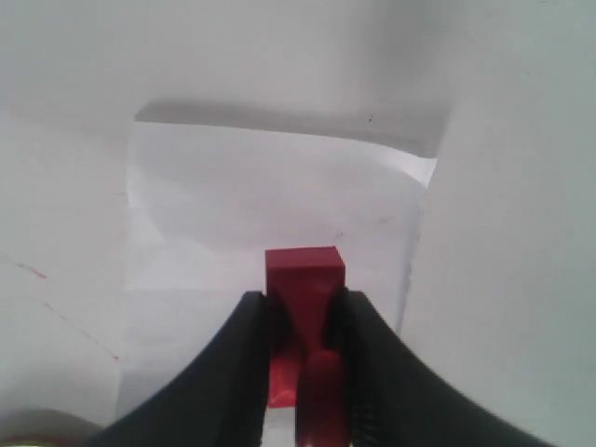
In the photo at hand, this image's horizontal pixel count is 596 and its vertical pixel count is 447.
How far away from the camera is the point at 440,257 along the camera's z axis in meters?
0.187

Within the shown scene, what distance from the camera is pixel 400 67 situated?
0.579 ft

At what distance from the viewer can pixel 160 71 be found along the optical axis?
166 millimetres

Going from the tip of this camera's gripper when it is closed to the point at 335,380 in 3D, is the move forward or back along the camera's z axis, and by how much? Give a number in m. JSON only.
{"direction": "back", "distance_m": 0.043}

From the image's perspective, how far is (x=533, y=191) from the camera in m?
0.188

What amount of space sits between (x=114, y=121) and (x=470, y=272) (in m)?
0.151

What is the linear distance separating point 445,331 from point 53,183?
163 millimetres

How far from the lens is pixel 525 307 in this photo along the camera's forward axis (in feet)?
0.635

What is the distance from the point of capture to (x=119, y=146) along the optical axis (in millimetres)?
167

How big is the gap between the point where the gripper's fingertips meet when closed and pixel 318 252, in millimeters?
19

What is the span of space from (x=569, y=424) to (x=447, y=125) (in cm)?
14.4

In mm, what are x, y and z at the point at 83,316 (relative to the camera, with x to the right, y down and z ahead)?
(-79, 42, 172)

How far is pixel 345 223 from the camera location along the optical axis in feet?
0.594

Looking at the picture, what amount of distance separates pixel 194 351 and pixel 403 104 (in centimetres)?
12.5

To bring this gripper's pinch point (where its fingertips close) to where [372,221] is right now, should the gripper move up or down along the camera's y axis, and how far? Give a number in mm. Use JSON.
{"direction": "up", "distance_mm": 25}

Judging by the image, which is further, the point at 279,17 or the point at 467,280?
the point at 467,280

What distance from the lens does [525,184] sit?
7.38 inches

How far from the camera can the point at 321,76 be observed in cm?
17.3

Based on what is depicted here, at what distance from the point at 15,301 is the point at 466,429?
0.539 ft

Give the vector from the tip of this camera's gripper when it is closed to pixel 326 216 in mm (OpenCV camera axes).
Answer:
(10, -26, 60)

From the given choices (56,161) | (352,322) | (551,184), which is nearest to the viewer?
(352,322)

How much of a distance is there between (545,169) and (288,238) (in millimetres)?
108

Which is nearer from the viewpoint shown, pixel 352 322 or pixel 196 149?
pixel 352 322

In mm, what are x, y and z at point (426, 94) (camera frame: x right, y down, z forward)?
(51, -42, 179)

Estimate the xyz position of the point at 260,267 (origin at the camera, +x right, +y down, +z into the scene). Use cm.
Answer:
(-1.4, 2.5, 17.7)

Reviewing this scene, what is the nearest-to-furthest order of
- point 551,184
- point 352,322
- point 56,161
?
point 352,322 → point 56,161 → point 551,184

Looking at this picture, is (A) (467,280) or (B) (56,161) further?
(A) (467,280)
